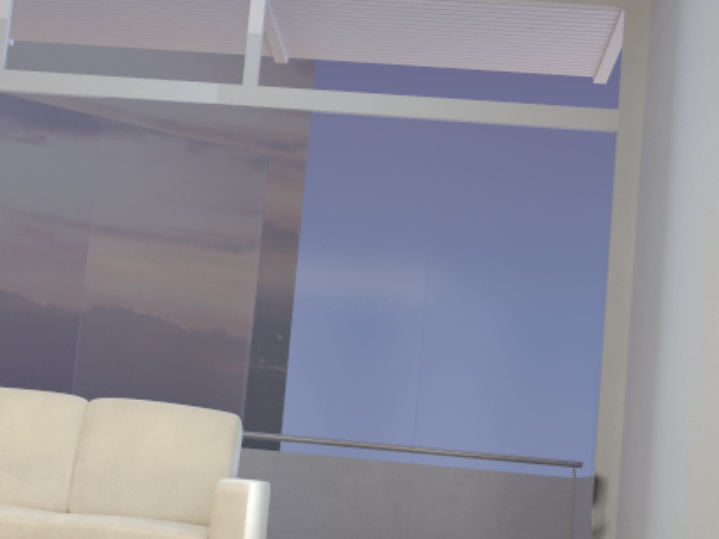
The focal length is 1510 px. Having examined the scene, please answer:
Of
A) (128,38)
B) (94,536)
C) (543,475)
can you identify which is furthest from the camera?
(128,38)

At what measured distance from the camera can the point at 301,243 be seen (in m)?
8.73

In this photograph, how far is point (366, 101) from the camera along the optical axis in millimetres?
8813

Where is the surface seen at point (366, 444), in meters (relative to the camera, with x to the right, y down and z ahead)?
(0.04, 0.99, 8.54)

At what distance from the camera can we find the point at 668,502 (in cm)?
660

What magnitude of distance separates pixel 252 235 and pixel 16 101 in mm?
6365

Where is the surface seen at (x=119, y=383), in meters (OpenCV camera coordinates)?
(-1.39, 0.66, 8.65)

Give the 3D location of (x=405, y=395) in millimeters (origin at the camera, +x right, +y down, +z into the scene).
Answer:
(259, 716, 8575)

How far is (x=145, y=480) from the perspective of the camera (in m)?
5.96

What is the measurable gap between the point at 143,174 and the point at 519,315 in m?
2.34

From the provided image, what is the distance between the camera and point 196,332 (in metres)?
8.68

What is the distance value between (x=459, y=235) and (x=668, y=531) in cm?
264

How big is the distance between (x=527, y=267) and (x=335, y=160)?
127 centimetres

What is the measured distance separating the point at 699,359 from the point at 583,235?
8.49 feet

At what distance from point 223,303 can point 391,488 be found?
1436 millimetres

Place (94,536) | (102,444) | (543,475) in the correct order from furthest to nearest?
1. (543,475)
2. (102,444)
3. (94,536)

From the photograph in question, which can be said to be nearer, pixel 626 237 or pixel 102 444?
pixel 102 444

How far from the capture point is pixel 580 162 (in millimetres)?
8732

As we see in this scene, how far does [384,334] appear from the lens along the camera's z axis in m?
8.63

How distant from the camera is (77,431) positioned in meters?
6.10

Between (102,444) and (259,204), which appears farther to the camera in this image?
(259,204)

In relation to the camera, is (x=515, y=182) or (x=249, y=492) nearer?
(x=249, y=492)

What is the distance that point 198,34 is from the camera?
1013 cm
